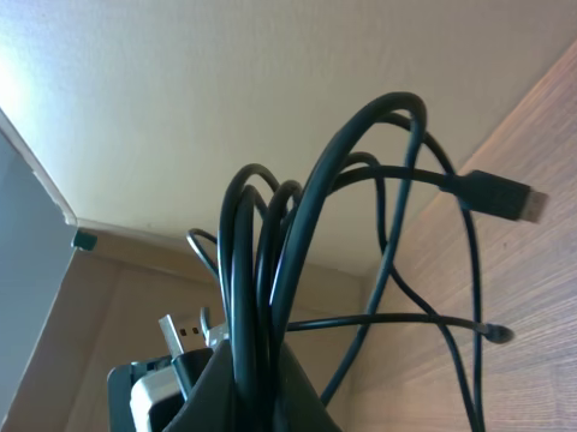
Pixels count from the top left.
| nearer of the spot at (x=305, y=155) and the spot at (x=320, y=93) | the spot at (x=320, y=93) |
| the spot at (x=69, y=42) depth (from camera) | 484 mm |
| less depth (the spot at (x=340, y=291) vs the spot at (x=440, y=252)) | the spot at (x=440, y=252) |
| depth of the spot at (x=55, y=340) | 893 mm |
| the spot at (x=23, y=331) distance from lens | 2151 mm |
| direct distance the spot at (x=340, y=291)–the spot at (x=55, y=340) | 702 mm |
